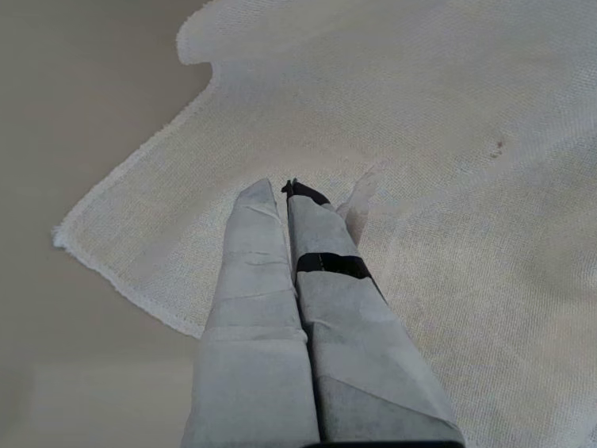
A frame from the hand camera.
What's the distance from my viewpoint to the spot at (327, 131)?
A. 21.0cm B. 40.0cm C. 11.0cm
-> A.
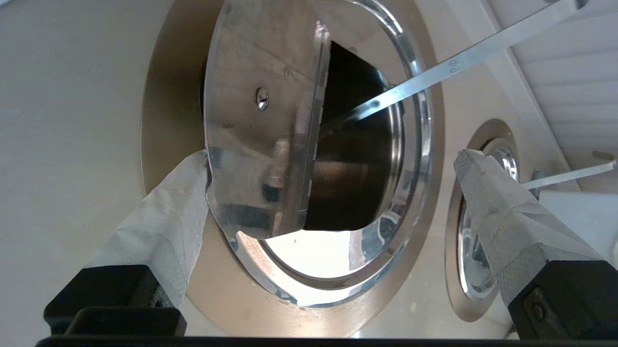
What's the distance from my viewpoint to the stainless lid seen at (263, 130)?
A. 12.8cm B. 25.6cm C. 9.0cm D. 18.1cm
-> D.
